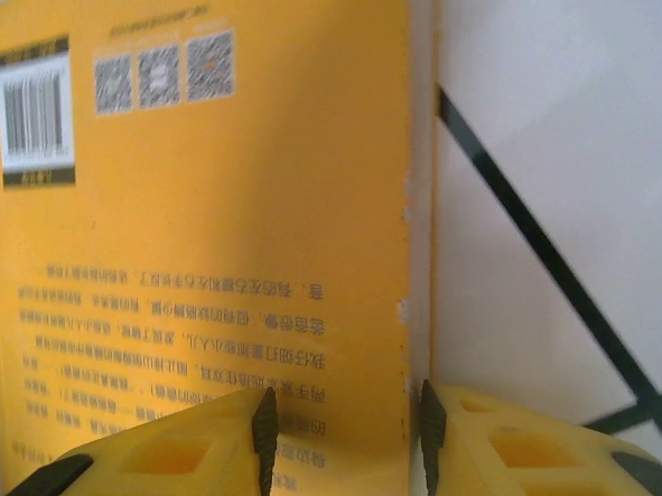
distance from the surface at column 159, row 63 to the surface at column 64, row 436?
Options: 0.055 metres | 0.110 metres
0.110 metres
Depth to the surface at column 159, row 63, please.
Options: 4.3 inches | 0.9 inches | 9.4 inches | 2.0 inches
4.3 inches
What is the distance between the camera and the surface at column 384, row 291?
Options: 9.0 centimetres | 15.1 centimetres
9.0 centimetres
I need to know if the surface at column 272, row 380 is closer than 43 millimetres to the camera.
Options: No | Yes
No
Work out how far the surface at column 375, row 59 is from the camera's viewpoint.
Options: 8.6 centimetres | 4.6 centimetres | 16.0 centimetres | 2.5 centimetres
8.6 centimetres
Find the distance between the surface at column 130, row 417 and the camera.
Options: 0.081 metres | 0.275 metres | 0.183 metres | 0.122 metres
0.122 metres
